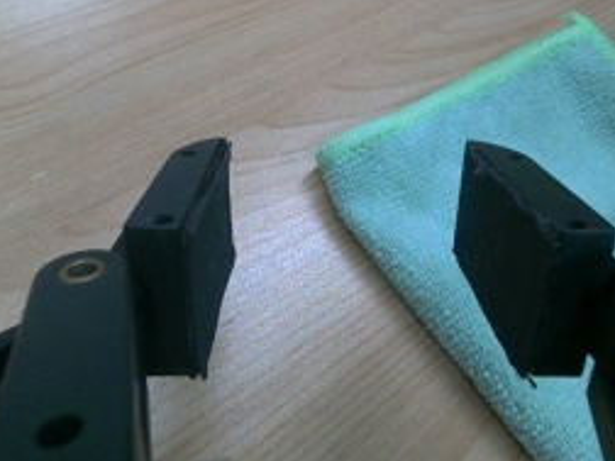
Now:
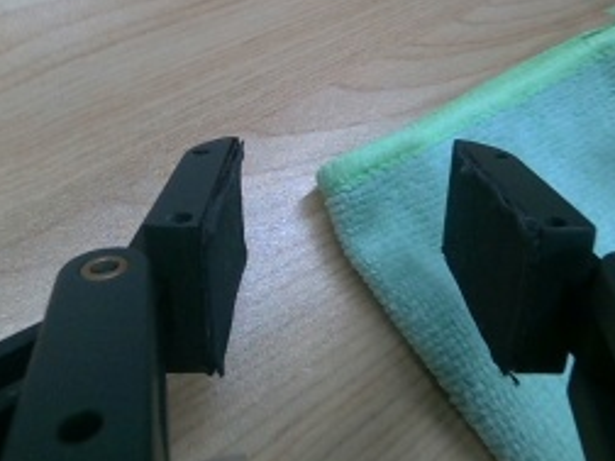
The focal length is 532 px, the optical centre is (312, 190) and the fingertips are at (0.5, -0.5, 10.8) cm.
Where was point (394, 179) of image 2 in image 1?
[377, 156]
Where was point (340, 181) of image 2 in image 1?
[334, 158]
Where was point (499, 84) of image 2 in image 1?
[466, 79]
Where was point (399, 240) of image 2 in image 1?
[383, 203]
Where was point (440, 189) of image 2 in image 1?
[415, 163]
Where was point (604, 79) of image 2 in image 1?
[556, 73]
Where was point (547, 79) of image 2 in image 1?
[507, 74]
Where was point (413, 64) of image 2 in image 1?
[397, 67]
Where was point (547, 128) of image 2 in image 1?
[507, 114]
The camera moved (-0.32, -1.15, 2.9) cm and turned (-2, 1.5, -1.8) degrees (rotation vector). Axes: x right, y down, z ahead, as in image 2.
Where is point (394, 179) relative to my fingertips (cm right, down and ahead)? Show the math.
In image 1: (377, 156)
Lens distortion: small
With the camera's turn undone = (377, 156) rotated by (2, -1.5, 1.8) degrees = (364, 139)
Disparity in y = 139 - 179 = -40 px
Pixels from centre = 139 - 190 = -51 px
Depth = (focal length * move down - pixels from centre * move ahead) / disparity = (532 * (-1.15) - (-51) * 2.9) / (-40) = (-611.8 - (-147.9)) / (-40) = -463.9 / (-40) = 11.6 cm
Right of the camera = (x - centre x) * depth / focal length = (394 - 312) * 11.6 / 532 = 1.8 cm
Down from the camera = (y - centre y) * depth / focal length = (179 - 190) * 11.6 / 532 = -0.2 cm
From the fingertips = (right, down, depth) - fingertips = (1.8, -0.2, 11.6) - (0.5, -0.5, 10.8) = (1.3, 0.3, 0.8) cm
Between the fingers? maybe
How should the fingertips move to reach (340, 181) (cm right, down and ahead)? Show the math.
In image 1: (334, 158)
Lens distortion: small
With the camera's turn undone = (334, 158) rotated by (2, -1.5, 1.8) degrees = (321, 140)
Disparity in y = 140 - 181 = -41 px
Pixels from centre = 140 - 190 = -50 px
Depth = (focal length * move down - pixels from centre * move ahead) / disparity = (532 * (-1.15) - (-50) * 2.9) / (-41) = (-611.8 - (-145)) / (-41) = -466.8 / (-41) = 11.4 cm
Right of the camera = (x - centre x) * depth / focal length = (340 - 312) * 11.4 / 532 = 0.6 cm
Down from the camera = (y - centre y) * depth / focal length = (181 - 190) * 11.4 / 532 = -0.2 cm
From the fingertips = (right, down, depth) - fingertips = (0.6, -0.2, 11.4) - (0.5, -0.5, 10.8) = (0.1, 0.3, 0.6) cm
Between the fingers? maybe
